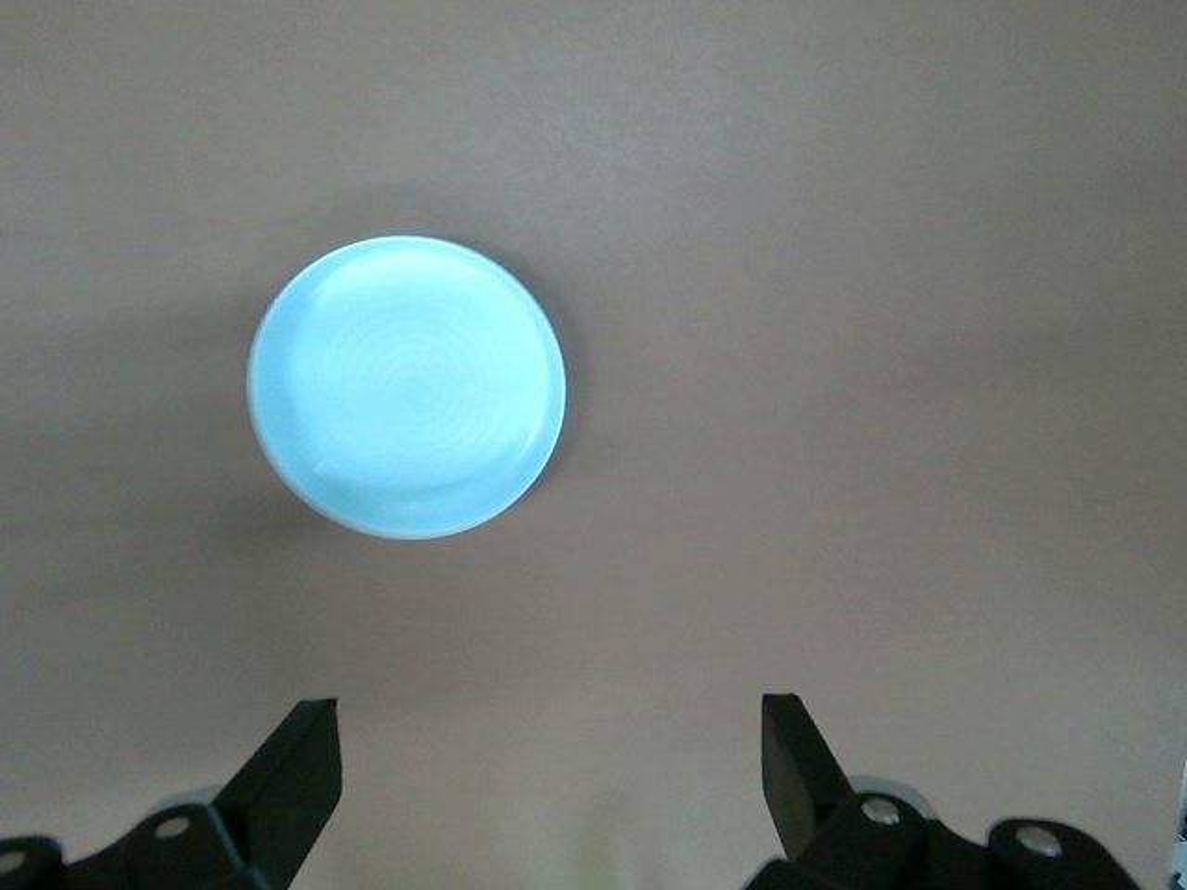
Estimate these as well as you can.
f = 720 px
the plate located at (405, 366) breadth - 188 mm
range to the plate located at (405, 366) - 439 mm
